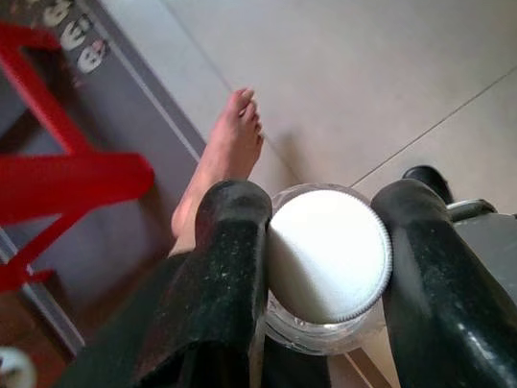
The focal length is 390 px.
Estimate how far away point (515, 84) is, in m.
0.56
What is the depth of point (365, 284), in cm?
7.7
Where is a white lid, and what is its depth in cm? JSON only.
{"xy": [328, 242], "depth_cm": 8.0}
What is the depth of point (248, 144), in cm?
50.9
